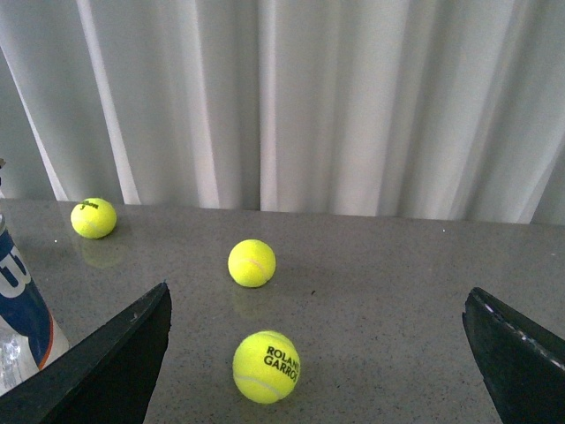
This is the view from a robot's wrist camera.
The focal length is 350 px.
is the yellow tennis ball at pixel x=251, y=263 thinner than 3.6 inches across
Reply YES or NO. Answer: YES
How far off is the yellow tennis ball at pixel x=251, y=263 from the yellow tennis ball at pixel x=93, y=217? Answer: 11.6 inches
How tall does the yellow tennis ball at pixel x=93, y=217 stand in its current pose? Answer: 2.6 inches
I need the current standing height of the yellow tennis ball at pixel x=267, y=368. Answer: 2.7 inches
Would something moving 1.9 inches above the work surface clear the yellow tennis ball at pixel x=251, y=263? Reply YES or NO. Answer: NO
